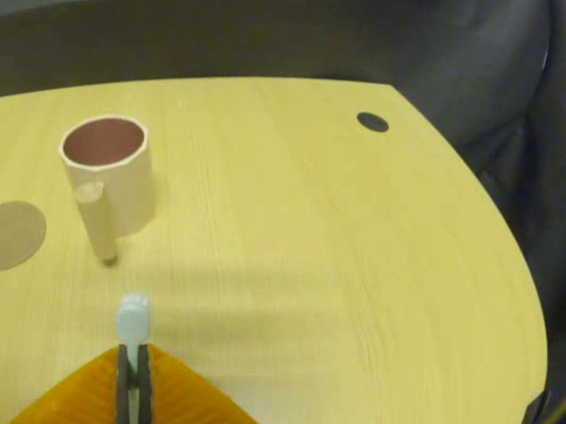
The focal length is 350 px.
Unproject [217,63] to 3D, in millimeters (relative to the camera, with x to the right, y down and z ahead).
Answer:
(-85, -271, 518)

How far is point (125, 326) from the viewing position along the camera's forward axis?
13.7 cm

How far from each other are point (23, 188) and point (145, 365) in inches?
12.53

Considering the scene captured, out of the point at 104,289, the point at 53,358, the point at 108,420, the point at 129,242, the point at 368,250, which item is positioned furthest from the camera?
the point at 368,250

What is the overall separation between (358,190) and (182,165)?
210 millimetres

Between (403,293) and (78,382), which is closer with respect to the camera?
(78,382)

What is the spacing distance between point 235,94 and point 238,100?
23mm

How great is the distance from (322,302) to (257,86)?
421 millimetres

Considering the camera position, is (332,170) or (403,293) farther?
(332,170)

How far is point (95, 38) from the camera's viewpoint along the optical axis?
1.320 feet

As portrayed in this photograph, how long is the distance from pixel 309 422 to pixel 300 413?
11 millimetres

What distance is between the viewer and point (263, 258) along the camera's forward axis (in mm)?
319

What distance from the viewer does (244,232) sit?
0.336 meters

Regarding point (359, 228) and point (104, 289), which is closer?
point (104, 289)

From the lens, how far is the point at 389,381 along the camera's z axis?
0.856 feet

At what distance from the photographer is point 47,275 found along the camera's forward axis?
9.77 inches

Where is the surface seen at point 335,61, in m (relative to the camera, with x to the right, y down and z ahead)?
(0.118, -0.289, 0.567)

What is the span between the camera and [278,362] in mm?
253

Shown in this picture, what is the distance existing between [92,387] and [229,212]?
0.876 ft

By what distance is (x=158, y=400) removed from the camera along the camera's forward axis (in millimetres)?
94

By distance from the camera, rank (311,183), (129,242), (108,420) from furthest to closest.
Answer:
(311,183) → (129,242) → (108,420)

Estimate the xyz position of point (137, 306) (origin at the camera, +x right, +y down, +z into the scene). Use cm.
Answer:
(-6.3, 4.8, 14.1)

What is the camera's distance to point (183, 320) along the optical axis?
0.257 m
